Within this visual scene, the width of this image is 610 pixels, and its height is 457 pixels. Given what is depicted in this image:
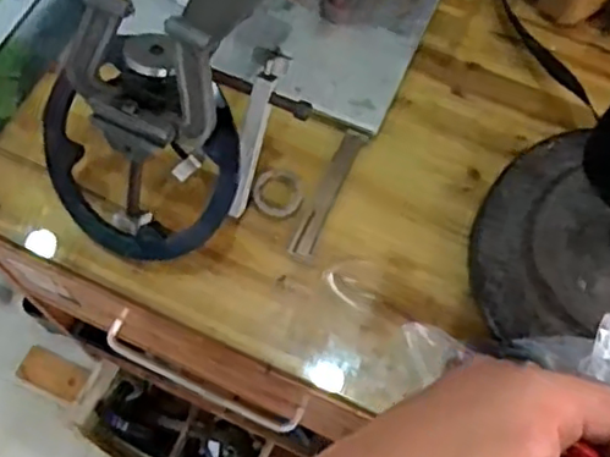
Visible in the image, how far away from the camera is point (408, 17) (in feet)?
2.415

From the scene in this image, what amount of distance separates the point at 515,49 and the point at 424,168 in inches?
6.54

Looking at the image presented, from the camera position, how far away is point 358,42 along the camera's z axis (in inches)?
29.06

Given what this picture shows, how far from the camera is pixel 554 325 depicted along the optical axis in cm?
60.5

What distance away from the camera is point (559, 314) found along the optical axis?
610mm

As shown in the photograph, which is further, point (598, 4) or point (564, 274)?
point (598, 4)

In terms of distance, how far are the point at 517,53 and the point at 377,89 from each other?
0.513 ft

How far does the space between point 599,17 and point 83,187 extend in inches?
20.80

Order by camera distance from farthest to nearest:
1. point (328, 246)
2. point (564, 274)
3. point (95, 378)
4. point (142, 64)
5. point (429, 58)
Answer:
point (95, 378)
point (429, 58)
point (328, 246)
point (564, 274)
point (142, 64)

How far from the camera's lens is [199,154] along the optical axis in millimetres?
618

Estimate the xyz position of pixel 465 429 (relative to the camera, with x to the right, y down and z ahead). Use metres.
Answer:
(0.051, 0.064, 0.248)

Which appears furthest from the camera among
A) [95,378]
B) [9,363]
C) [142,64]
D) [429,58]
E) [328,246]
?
[9,363]

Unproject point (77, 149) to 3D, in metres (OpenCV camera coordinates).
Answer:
(-0.196, -0.068, 0.667)

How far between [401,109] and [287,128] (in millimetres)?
112

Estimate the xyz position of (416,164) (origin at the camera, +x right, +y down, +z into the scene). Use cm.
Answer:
(10.4, -6.0, 71.2)

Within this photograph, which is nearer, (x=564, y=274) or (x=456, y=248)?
(x=564, y=274)

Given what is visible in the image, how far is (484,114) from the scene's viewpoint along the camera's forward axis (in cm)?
74.1

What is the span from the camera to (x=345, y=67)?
72.7 cm

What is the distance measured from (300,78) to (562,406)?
1.677 ft

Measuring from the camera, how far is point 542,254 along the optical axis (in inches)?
24.60

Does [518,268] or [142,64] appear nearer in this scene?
[142,64]

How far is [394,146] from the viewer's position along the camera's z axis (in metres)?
0.715

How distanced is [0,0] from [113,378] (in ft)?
2.081
